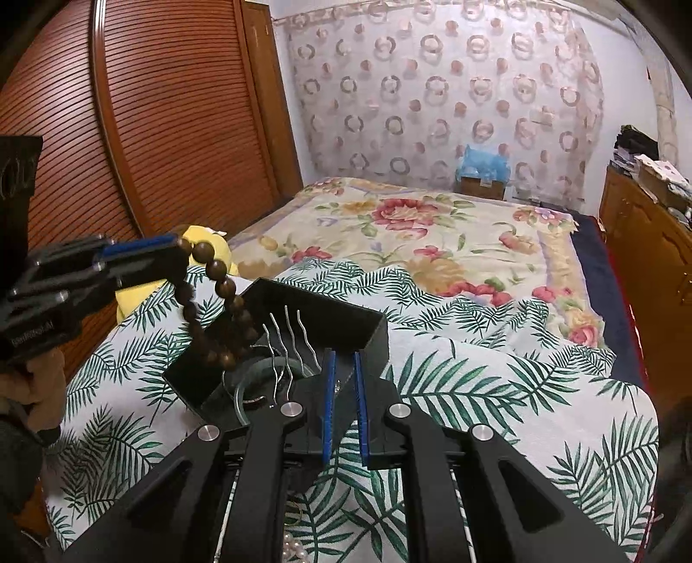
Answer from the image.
What's the distance from my viewpoint to the palm-leaf cloth at pixel <497, 390>? (in meters) Return JSON.
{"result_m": 0.17}

farther from camera: the point at <294, 150> or the black jewelry box at pixel <341, 315>? Return JSON.
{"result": "point at <294, 150>"}

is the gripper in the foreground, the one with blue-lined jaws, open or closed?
It's open, with a gap between the two jaws.

Taking depth into account, what's the distance between the point at <304, 143> and the black jewelry box at pixel <341, 315>? (in meters) Return JSON.
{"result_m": 2.24}

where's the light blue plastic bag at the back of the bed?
It's on top of a small brown box.

Measure how far the point at <369, 115> and the palm-leaf cloth at pixel <497, 390> are from each other. (in meters) Return JSON.
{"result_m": 2.01}

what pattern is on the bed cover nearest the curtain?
large flowers with leaves

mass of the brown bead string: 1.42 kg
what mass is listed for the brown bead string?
The brown bead string is listed at 1.42 kg.

